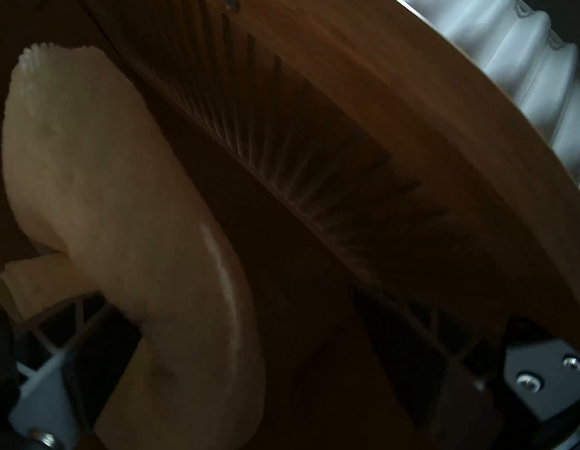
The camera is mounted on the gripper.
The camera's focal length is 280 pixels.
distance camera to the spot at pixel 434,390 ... 0.07 meters
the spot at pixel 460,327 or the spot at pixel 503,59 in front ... The spot at pixel 460,327
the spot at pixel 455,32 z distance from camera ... 1.09 meters
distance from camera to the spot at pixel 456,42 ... 1.08 meters
